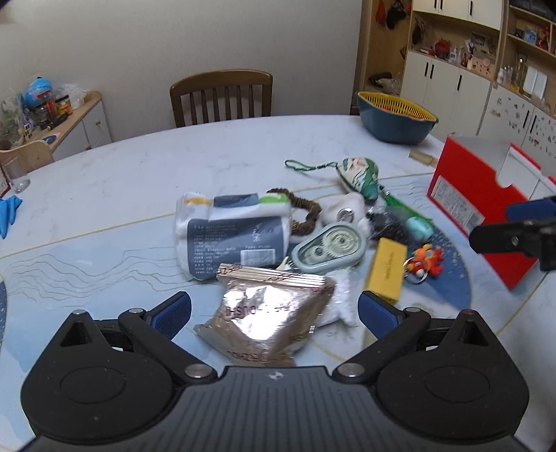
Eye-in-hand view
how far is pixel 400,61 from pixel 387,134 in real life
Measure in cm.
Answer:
238 centimeters
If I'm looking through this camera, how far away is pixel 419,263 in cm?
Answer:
26 centimeters
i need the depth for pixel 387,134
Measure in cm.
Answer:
49 centimeters
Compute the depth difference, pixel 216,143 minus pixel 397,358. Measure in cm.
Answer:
39 centimeters
